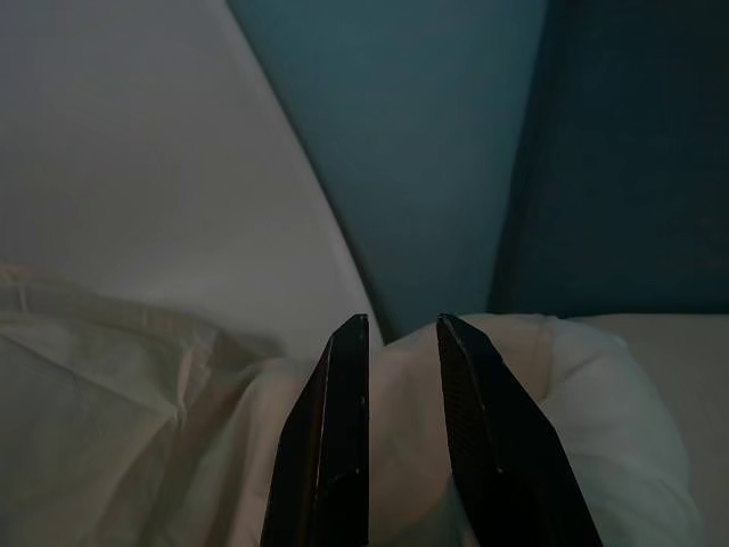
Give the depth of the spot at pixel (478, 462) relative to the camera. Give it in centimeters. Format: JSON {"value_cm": 7}
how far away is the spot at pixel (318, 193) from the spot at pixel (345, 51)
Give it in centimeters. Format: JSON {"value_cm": 12}
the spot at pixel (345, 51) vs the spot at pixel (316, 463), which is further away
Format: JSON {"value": "spot at pixel (345, 51)"}
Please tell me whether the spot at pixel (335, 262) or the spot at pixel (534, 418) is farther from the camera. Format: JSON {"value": "spot at pixel (335, 262)"}
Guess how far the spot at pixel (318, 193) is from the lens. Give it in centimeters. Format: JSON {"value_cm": 42}
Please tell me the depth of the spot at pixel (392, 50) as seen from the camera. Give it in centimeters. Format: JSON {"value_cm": 40}
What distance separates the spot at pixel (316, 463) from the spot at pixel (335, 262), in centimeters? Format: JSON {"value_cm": 39}
